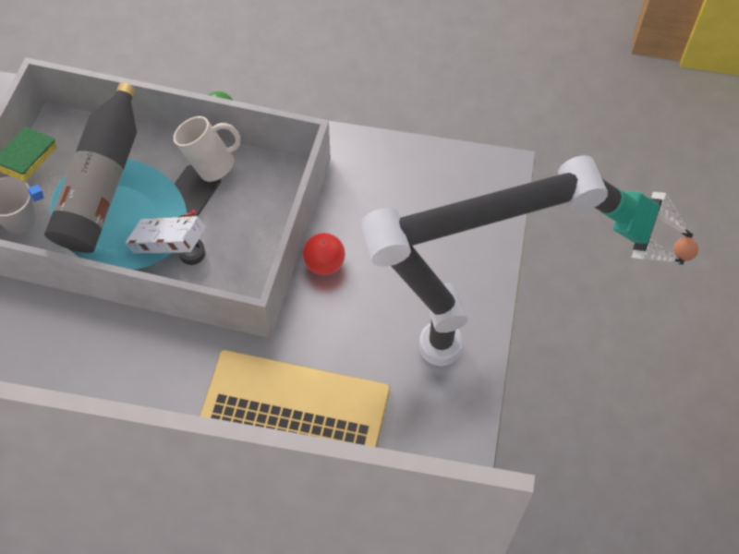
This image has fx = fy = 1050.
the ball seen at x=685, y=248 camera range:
1.74 meters
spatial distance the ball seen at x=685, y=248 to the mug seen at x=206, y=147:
0.86 meters
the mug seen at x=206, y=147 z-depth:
1.93 meters
